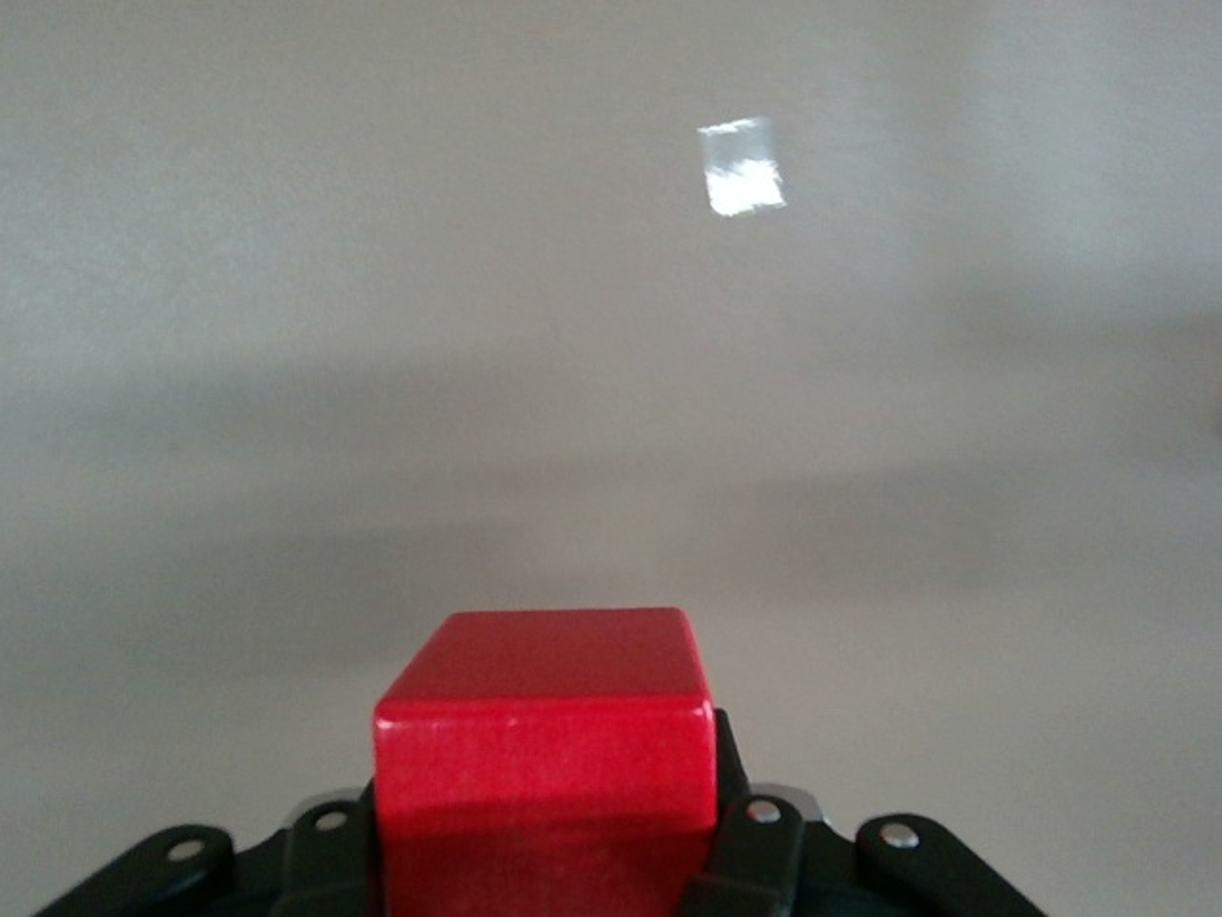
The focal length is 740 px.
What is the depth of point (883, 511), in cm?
29.4
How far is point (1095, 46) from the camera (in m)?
0.26
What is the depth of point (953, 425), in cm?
28.7
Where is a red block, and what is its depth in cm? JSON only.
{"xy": [545, 740], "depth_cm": 10.7}
